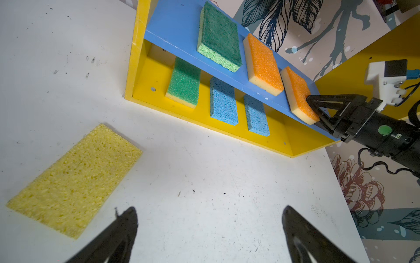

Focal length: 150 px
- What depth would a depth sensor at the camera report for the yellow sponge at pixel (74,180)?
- ~18.5 centimeters
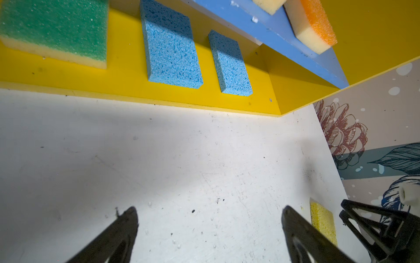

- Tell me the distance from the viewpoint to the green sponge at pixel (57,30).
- ~13.1 centimeters
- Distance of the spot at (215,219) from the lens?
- ~19.8 centimeters
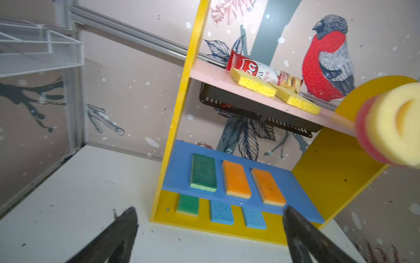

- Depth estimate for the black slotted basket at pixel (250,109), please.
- ~42.1 centimeters
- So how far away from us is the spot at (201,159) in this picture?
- ~46.4 centimeters
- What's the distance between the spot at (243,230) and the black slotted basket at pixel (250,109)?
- ~36.6 centimeters
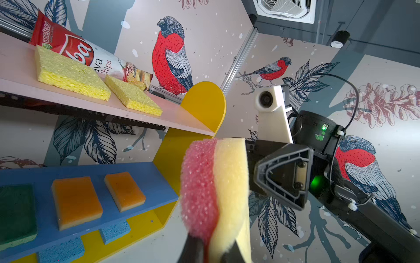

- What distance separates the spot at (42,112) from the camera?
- ~40.0 centimeters
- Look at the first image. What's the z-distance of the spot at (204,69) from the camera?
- ~22.4 centimeters
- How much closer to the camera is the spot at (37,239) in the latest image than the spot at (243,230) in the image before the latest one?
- 21.9 centimeters
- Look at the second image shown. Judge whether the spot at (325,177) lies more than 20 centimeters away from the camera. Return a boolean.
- true
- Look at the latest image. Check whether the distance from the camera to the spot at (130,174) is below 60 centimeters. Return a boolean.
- true
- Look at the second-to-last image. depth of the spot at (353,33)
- ~50.0 centimeters
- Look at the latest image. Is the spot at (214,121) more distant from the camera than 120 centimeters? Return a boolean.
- false
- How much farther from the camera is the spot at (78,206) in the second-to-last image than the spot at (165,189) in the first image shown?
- 14.6 centimeters
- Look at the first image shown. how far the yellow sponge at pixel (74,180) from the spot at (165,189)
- ~12.1 centimeters
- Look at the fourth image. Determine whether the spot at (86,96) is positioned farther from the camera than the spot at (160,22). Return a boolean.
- false
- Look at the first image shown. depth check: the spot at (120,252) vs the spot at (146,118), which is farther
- the spot at (146,118)
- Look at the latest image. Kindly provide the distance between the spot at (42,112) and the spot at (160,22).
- ~43.1 centimeters
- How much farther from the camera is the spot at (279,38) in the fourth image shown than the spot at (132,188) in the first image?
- 54.0 centimeters
